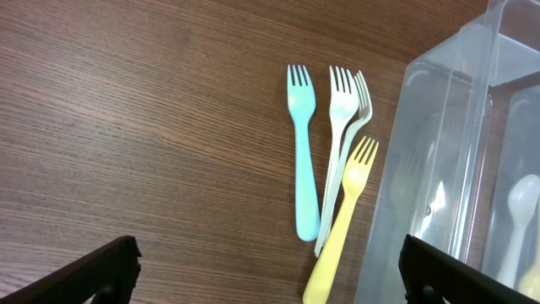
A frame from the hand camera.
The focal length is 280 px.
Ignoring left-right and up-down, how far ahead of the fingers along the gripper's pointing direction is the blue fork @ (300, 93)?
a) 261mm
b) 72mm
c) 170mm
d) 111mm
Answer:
c
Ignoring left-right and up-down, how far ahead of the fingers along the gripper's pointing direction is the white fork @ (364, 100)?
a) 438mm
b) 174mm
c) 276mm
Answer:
b
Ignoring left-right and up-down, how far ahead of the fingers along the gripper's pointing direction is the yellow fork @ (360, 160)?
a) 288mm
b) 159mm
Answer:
b
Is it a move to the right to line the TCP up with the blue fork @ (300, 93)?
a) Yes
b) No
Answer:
a
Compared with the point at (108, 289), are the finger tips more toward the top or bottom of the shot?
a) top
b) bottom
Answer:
a
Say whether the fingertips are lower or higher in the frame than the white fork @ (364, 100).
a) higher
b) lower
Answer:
b
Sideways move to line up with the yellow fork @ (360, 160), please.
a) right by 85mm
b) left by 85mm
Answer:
a
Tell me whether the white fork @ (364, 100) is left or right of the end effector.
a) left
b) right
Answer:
b
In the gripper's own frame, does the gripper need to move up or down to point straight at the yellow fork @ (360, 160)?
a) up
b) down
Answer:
b
